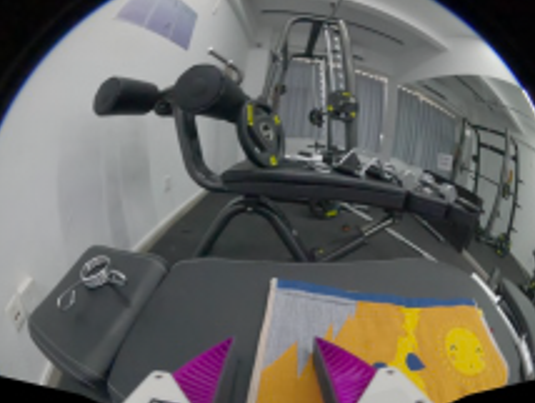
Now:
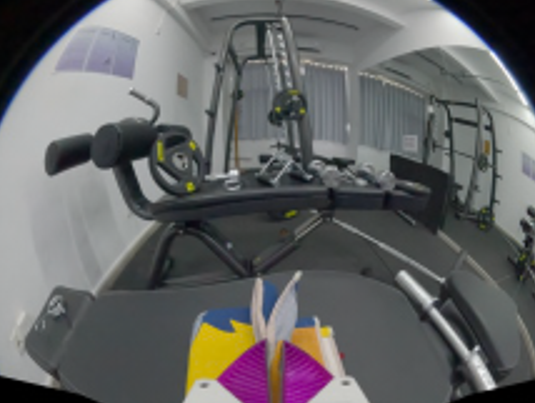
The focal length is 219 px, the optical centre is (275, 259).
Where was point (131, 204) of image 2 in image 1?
[192, 169]
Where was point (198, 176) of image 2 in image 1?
[278, 153]
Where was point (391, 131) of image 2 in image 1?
[422, 147]
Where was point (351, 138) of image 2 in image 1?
[383, 149]
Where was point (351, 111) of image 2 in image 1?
[386, 122]
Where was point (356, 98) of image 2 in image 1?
[392, 111]
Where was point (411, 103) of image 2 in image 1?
[443, 123]
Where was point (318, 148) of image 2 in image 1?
hidden
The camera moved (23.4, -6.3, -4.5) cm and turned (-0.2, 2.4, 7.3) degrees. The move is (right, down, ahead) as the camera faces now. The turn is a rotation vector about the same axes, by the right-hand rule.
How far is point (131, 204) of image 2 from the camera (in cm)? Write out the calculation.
Same point in image 1: (192, 169)
Lens distortion: too large to triangulate
Depth by eye ≈ 77.2 cm
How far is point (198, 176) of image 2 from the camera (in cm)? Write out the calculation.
Same point in image 1: (278, 153)
Lens distortion: too large to triangulate
Depth by eye ≈ 77.4 cm
